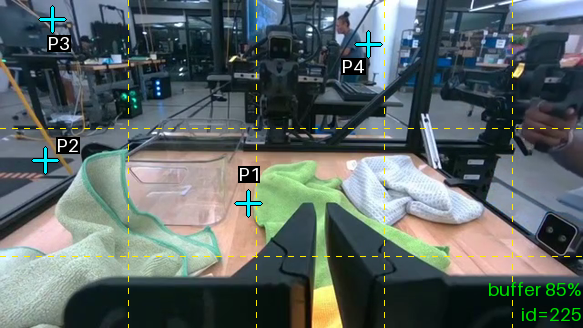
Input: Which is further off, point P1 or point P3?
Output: Point P3
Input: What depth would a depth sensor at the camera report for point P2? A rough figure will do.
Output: Approximately 294 cm
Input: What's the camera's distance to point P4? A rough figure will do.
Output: Approximately 453 cm
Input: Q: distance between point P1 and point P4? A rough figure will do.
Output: Approximately 465 cm
